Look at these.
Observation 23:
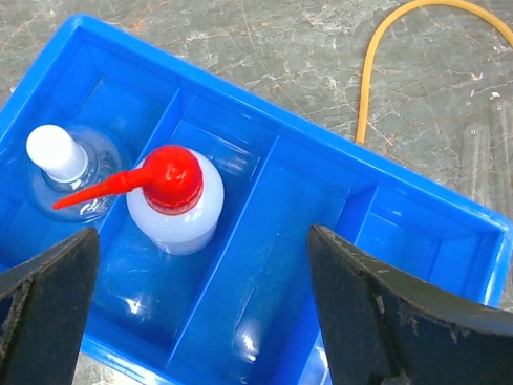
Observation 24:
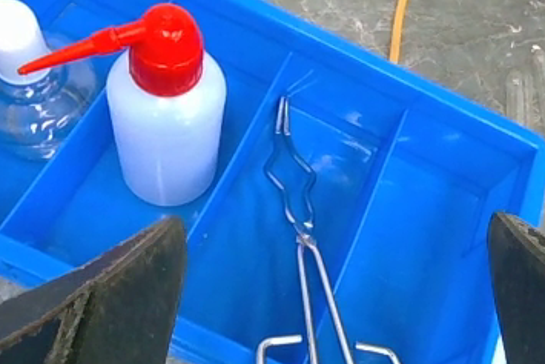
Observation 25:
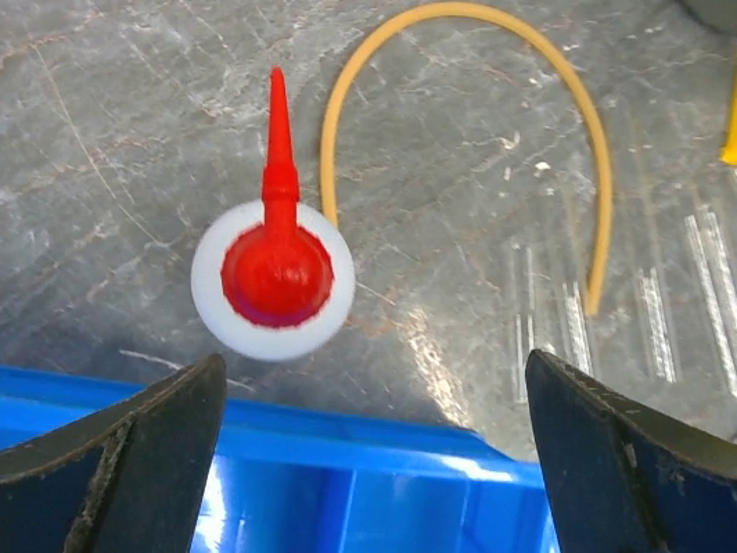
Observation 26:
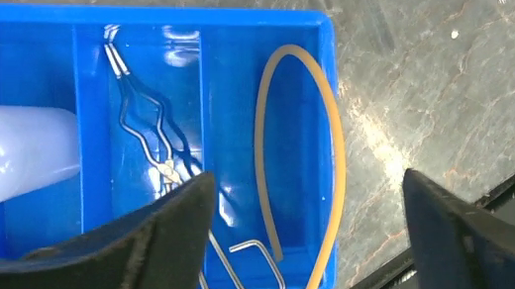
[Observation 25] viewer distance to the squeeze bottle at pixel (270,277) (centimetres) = 15
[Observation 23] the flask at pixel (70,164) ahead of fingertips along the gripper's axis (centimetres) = 10
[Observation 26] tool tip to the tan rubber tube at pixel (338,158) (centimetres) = 10
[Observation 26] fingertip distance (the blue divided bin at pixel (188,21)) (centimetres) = 15
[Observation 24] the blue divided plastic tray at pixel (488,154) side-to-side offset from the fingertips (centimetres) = 10 to the right
